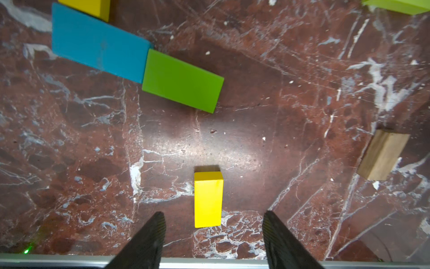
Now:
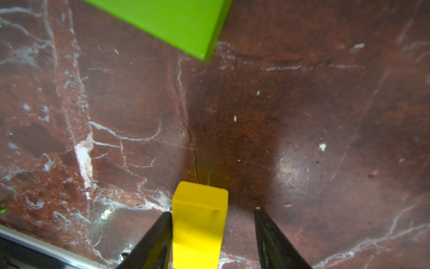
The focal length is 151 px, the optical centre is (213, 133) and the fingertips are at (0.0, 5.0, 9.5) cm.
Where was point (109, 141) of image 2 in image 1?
[154, 158]
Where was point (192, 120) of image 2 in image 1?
[203, 137]
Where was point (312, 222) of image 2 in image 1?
[268, 176]
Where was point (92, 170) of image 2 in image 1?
[140, 181]
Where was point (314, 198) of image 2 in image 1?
[266, 163]
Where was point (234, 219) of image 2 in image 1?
[230, 187]
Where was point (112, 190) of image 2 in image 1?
[153, 190]
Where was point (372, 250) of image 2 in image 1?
[296, 183]
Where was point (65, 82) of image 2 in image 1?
[129, 130]
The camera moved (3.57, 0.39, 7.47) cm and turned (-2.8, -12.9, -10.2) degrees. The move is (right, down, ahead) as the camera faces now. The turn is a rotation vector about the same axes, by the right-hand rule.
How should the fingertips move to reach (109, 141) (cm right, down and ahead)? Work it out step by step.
Match in image 1: (154, 158)
Lens distortion: small
With the camera's turn undone = (154, 158) rotated by (2.8, 12.9, 10.2) degrees = (188, 142)
Parallax in x = 188 - 109 = 79 px
Pixels from centre = 188 - 213 = -25 px
Depth = (focal length * move right - pixels from centre * move ahead) / parallax = (151 * 3.57 - (-25) * 7.47) / 79 = (539.07 - (-186.75)) / 79 = 725.82 / 79 = 9.2 cm
Right of the camera = (x - centre x) * depth / focal length = (109 - 213) * 9.2 / 151 = -6.3 cm
Down from the camera = (y - centre y) * depth / focal length = (141 - 133) * 9.2 / 151 = 0.5 cm
Offset = (right, down, depth) - fingertips = (-6.3, 0.5, 9.2) - (0.0, 5.0, 9.5) = (-6.3, -4.5, -0.3) cm
If I closed now, would that point be between the fingertips? no
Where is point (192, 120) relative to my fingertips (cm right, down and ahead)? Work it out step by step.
Match in image 1: (203, 137)
Lens distortion: small
With the camera's turn undone = (203, 137) rotated by (2.8, 12.9, 10.2) degrees = (237, 131)
Parallax in x = 237 - 192 = 45 px
Pixels from centre = 237 - 213 = 24 px
Depth = (focal length * move right - pixels from centre * move ahead) / parallax = (151 * 3.57 - 24 * 7.47) / 45 = (539.07 - 179.28) / 45 = 359.79 / 45 = 8.0 cm
Right of the camera = (x - centre x) * depth / focal length = (192 - 213) * 8.0 / 151 = -1.1 cm
Down from the camera = (y - centre y) * depth / focal length = (120 - 133) * 8.0 / 151 = -0.7 cm
Offset = (right, down, depth) - fingertips = (-1.1, -0.7, 8.0) - (0.0, 5.0, 9.5) = (-1.1, -5.7, -1.5) cm
If I closed now, would that point be between the fingertips? no
